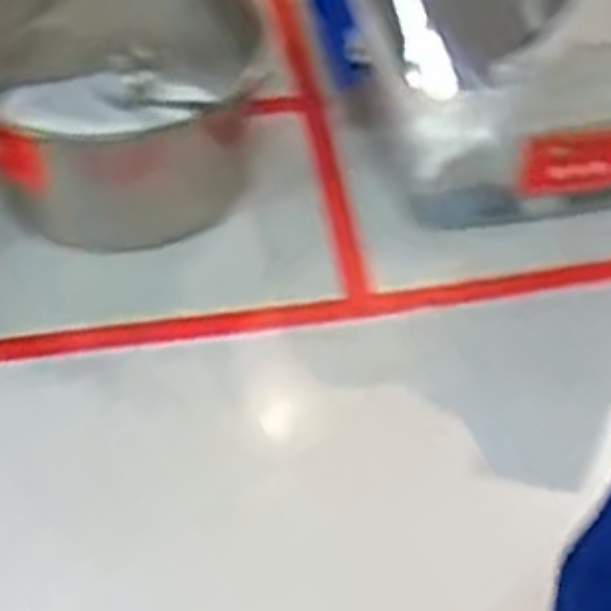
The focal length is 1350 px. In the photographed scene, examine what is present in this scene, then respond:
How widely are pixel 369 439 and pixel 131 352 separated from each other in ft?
0.38

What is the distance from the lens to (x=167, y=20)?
690mm

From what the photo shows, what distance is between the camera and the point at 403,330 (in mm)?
621

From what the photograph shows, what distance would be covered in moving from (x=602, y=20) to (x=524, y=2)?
7.5 cm

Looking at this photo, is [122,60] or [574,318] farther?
[122,60]

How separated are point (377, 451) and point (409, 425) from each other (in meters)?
0.02

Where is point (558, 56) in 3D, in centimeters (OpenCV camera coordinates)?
(11.4, -11.3, 60.1)

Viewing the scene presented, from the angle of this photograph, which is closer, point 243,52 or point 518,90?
point 518,90

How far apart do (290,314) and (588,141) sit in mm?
166

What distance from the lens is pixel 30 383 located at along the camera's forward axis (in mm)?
617

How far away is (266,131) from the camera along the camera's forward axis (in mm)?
737

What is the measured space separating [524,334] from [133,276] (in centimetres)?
19.2

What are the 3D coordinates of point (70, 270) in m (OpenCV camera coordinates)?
(-0.114, -0.017, 0.672)

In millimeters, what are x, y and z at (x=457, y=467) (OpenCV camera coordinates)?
(67, 71, 587)

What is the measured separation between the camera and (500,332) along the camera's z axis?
2.079ft

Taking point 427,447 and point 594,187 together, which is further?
point 594,187

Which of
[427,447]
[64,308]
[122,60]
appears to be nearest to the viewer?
[427,447]

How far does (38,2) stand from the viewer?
68.1 centimetres

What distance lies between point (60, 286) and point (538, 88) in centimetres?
24.8

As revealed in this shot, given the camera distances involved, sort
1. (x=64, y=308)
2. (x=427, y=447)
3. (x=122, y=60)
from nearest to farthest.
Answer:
1. (x=427, y=447)
2. (x=64, y=308)
3. (x=122, y=60)

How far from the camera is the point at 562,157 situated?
0.65 metres

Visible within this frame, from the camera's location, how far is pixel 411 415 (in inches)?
23.46

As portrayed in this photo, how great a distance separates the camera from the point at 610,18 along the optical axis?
1.933ft
